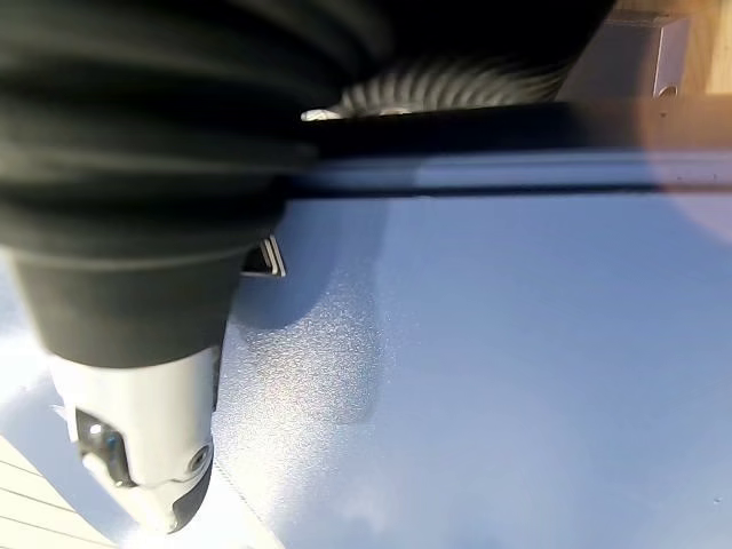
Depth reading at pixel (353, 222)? 6.8 centimetres
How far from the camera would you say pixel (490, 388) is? 12.0 centimetres
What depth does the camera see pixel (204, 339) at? 7.1 centimetres
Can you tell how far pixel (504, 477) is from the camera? 14.1 centimetres
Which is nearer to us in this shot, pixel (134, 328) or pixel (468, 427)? Pixel (134, 328)
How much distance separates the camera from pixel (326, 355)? 12.2 centimetres
